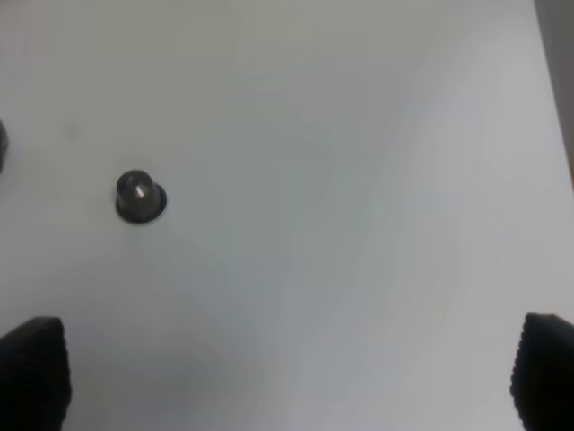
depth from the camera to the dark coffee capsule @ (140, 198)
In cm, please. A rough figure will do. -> Approximately 37 cm
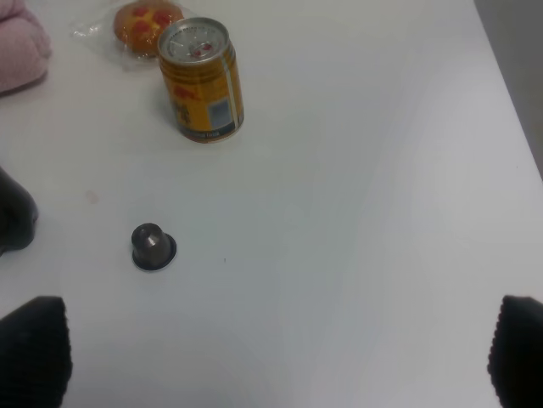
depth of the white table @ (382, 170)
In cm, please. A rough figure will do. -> Approximately 47 cm
